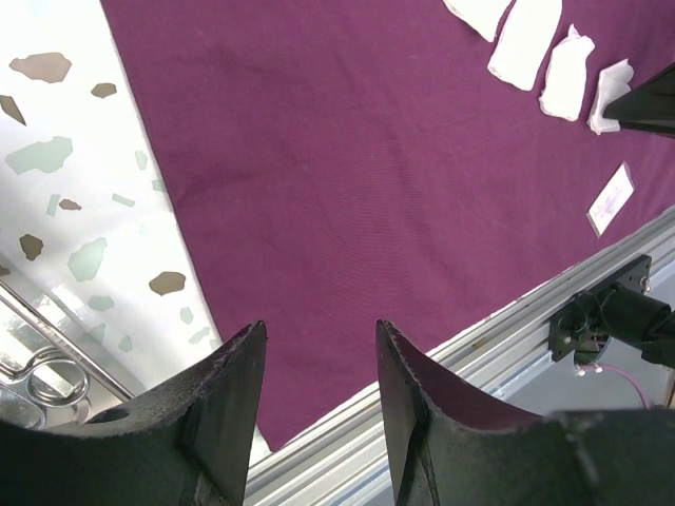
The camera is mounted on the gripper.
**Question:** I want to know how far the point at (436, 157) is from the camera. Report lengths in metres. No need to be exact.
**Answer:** 0.30

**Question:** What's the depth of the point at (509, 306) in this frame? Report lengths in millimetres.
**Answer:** 423

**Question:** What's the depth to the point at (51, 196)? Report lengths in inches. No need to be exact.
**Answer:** 7

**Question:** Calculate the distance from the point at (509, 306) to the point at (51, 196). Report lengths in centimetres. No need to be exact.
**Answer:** 39

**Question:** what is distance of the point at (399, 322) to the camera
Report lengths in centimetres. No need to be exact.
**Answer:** 33

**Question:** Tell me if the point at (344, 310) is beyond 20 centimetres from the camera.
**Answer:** yes

